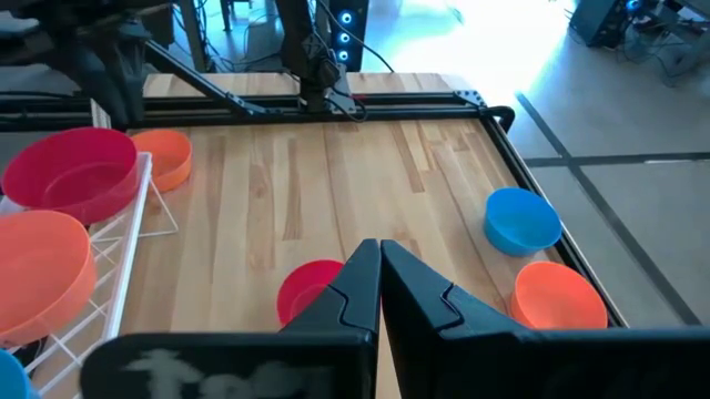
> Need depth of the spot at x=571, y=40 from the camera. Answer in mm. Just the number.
3225
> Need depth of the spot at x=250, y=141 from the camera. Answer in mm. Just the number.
695
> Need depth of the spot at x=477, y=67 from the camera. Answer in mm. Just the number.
2792
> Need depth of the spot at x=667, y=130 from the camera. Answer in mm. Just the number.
2429
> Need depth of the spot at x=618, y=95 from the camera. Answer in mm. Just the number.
2675
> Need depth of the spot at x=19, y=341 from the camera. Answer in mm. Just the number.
277
